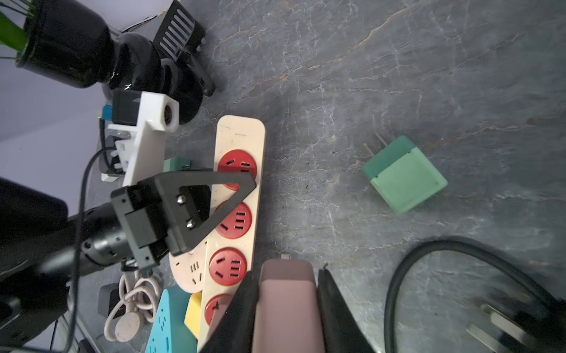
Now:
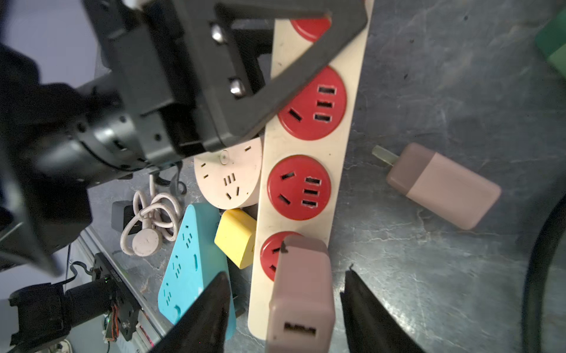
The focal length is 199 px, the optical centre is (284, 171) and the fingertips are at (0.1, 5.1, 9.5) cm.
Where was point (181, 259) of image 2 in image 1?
[156, 342]
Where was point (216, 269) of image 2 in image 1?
[185, 350]
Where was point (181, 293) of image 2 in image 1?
out of view
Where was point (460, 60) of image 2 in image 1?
[334, 178]
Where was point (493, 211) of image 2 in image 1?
[365, 284]
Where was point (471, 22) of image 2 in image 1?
[336, 155]
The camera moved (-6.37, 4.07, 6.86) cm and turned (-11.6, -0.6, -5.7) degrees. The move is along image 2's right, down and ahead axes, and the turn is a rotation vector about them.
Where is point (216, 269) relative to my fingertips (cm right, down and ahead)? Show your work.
Match in image 1: (185, 350)
Lens distortion: small
Corrected for the turn = (185, 350) rotated by (11.6, 0.6, 5.7) degrees = (188, 278)
Disparity in x = 188 − 216 = -28 px
Pixels from centre = 188 − 284 = -96 px
Depth = (focal length × move right − pixels from centre × move ahead) ÷ disparity = (199 × (-6.37) − (-96) × 6.86) ÷ (-28) = (-1267.63 − (-658.56)) ÷ (-28) = -609.07 ÷ (-28) = 21.8 cm
Right of the camera ≈ -7.5 cm
Down from the camera ≈ 10.1 cm
Offset = (right, down, depth) − fingertips = (-7.5, 10.1, 21.8) − (0.1, 5.1, 9.5) = (-7.6, 5.0, 12.3) cm
Would the fingertips close on that exact spot? no
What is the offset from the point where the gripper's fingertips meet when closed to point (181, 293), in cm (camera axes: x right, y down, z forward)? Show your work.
Match in image 1: out of view, so can't triangulate
Estimated depth ≈ 22.4 cm
Right of the camera ≈ -11.7 cm
Down from the camera ≈ 12.9 cm
Offset = (right, down, depth) − fingertips = (-11.7, 12.9, 22.4) − (0.1, 5.1, 9.5) = (-11.8, 7.8, 12.9) cm
Would the fingertips close on that exact spot? no
